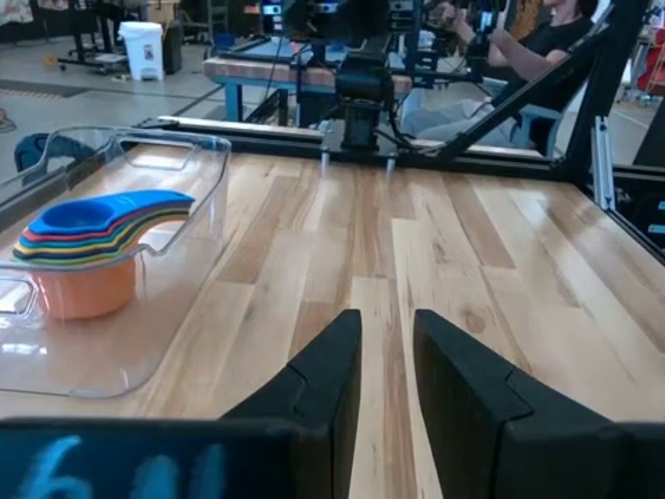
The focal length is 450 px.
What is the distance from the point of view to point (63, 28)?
478.2 cm

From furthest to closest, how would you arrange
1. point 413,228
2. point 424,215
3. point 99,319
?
point 424,215 > point 413,228 > point 99,319

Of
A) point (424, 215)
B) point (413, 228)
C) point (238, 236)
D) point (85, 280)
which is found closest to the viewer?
point (85, 280)

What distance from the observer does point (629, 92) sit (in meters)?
5.014

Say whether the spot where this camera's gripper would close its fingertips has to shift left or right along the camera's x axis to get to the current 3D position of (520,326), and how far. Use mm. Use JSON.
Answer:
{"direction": "right", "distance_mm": 150}

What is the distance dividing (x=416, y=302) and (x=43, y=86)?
4.846m

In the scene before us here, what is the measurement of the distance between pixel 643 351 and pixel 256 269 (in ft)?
1.153

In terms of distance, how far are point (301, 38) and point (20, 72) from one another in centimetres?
533.6

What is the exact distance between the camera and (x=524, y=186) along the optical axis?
2.323 ft

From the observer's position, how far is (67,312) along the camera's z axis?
1.150 ft

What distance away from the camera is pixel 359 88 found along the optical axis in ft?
2.227

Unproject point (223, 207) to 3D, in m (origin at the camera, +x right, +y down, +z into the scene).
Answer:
(-0.134, -0.052, 0.561)

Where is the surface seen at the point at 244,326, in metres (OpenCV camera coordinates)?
(-0.071, 0.062, 0.366)

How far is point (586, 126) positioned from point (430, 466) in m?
0.644

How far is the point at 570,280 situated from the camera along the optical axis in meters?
0.459

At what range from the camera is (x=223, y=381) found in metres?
0.314

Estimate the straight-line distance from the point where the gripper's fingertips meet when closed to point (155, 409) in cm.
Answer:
23.6

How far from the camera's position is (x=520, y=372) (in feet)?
0.237

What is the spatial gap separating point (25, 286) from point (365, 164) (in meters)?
0.498

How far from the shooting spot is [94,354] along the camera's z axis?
0.328 m

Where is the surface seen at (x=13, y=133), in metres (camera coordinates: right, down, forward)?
(-2.094, -0.760, 3.019)

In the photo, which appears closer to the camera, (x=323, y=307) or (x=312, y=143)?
(x=323, y=307)

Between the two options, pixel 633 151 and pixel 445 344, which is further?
pixel 633 151

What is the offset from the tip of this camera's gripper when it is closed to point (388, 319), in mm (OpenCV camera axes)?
(34, 40, 275)

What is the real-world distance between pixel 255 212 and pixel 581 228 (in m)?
0.425

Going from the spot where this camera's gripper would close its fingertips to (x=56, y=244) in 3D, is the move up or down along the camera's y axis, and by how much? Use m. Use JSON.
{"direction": "up", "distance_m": 0.023}
